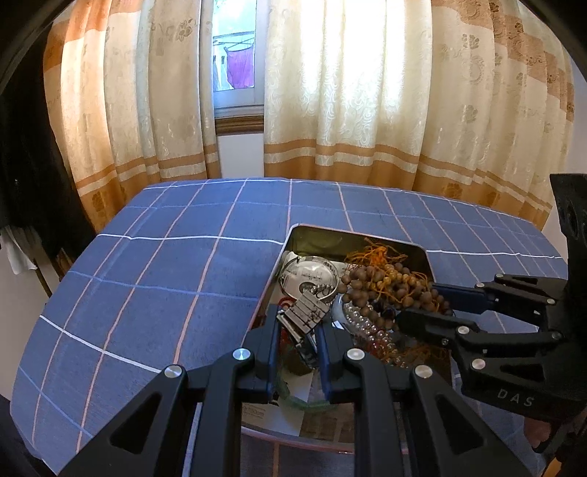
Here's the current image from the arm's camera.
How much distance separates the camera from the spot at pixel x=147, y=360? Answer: 15.2 centimetres
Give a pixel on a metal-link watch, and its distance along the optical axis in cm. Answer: x=305, y=316, 11.1 centimetres
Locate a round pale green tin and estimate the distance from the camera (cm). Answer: not in frame
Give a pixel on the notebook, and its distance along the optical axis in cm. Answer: no notebook visible
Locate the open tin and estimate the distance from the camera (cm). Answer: x=323, y=235, 24.3 centimetres
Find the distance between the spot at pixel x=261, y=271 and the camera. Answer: 24.6 centimetres
